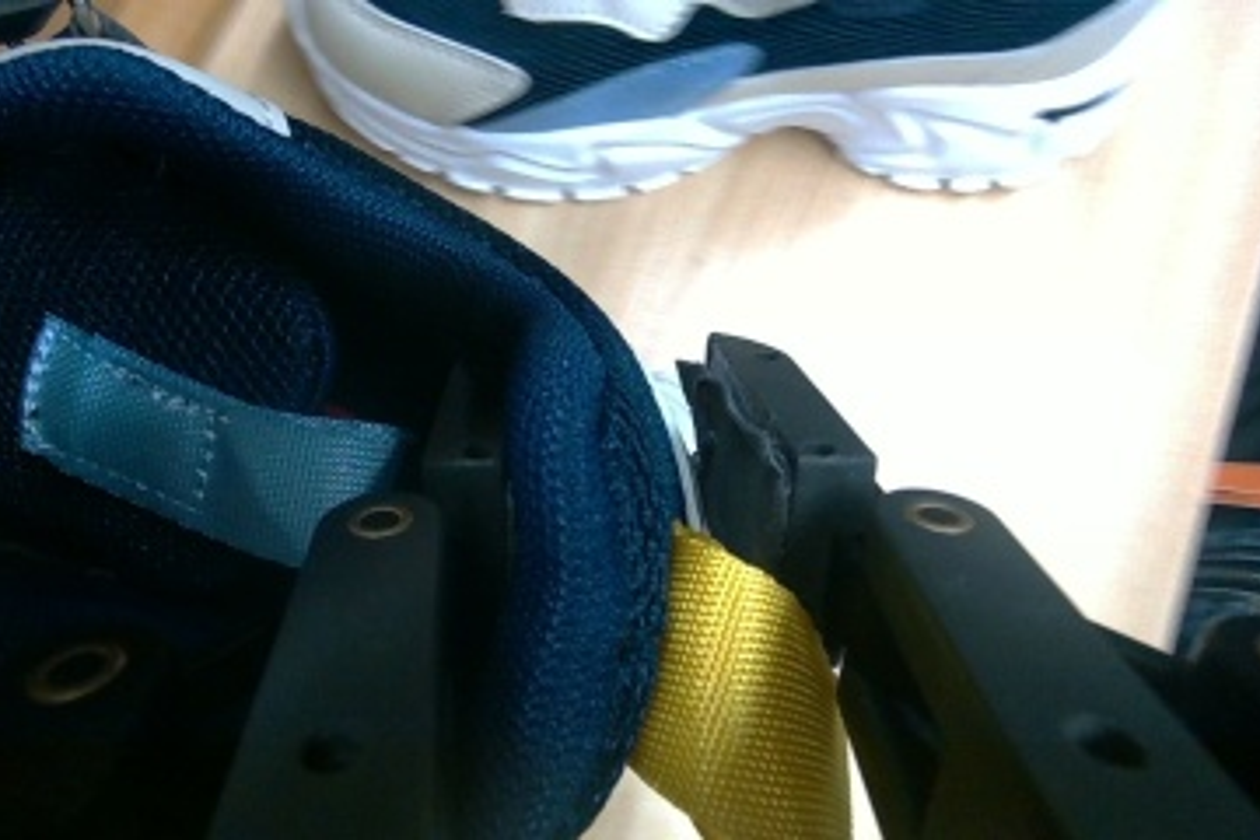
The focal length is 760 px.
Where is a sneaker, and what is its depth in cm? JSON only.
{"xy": [554, 99], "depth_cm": 17.4}
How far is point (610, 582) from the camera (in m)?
0.075
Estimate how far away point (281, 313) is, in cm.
10.2
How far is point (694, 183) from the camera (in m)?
0.212
